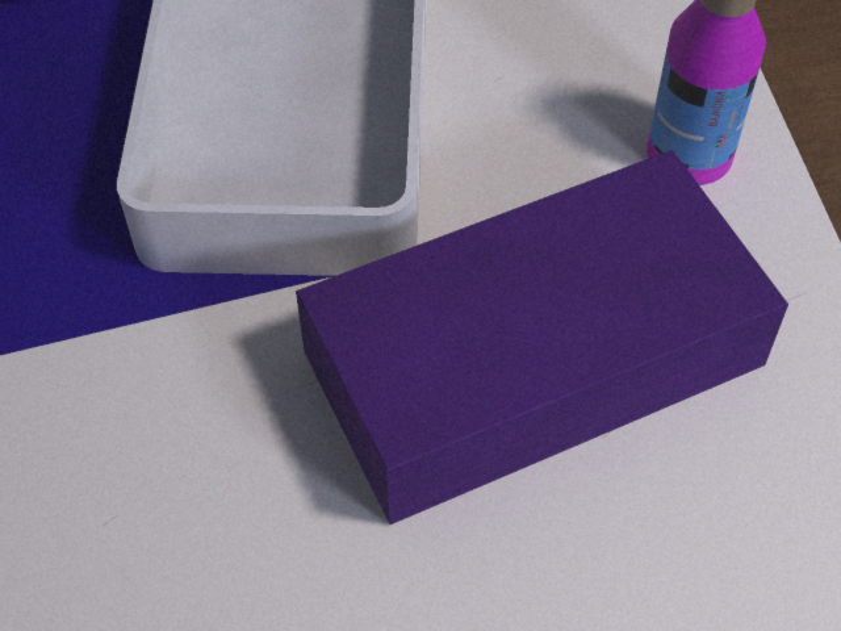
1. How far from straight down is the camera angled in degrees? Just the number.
34
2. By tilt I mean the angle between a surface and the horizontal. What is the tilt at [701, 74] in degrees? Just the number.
89
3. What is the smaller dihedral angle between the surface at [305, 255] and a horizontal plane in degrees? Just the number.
90
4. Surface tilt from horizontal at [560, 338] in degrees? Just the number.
0
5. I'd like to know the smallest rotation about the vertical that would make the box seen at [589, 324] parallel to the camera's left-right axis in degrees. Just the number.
25
